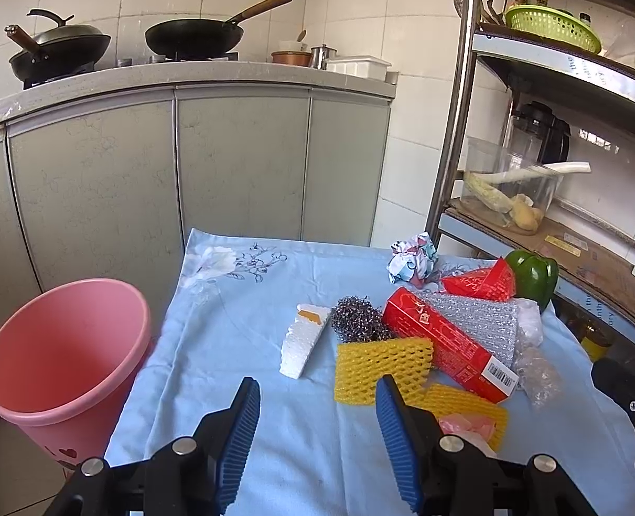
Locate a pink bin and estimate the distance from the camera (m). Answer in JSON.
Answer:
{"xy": [60, 351], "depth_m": 0.326}

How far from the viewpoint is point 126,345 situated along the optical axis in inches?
14.36

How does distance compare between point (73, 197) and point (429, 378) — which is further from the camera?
point (73, 197)

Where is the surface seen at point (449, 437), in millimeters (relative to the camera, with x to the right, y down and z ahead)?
(36, 47, 71)

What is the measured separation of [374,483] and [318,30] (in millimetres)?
1571

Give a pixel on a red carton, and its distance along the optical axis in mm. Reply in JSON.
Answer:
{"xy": [448, 348], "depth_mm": 240}

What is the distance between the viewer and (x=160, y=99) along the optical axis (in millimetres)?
592

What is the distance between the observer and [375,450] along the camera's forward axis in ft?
0.659

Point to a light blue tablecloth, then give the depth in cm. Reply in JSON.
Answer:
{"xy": [311, 514], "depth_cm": 15.3}

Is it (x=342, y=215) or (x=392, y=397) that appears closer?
(x=392, y=397)

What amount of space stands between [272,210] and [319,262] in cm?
55.9

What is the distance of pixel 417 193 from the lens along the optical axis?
1111mm

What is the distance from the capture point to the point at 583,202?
66.2 cm

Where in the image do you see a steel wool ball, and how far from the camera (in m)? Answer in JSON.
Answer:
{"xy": [356, 320], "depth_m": 0.274}

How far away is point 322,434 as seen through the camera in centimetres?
21.2

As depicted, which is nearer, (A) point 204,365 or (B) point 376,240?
(A) point 204,365

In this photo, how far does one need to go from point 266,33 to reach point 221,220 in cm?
97.7

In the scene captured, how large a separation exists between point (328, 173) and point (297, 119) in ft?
0.736

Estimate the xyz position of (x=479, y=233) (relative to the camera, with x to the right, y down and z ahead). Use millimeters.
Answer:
(309, -55, 565)

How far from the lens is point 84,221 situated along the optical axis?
0.576 meters

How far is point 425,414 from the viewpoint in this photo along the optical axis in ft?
0.282
